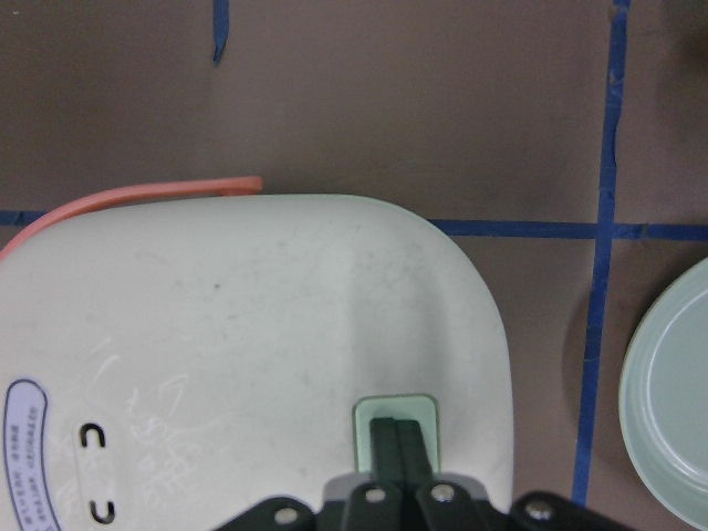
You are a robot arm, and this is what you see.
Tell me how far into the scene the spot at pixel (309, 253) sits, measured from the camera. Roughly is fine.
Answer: about 15 cm
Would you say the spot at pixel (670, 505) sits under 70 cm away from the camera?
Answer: yes
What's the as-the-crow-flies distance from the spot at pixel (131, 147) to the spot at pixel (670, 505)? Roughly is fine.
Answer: about 42 cm
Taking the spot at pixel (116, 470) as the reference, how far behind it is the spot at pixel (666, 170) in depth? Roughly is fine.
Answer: about 16 cm
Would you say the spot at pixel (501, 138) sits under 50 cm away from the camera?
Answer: yes
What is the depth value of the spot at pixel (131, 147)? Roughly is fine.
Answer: about 33 cm
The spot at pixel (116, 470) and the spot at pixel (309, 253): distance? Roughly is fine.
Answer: about 9 cm
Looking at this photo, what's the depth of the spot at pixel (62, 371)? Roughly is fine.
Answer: about 16 cm
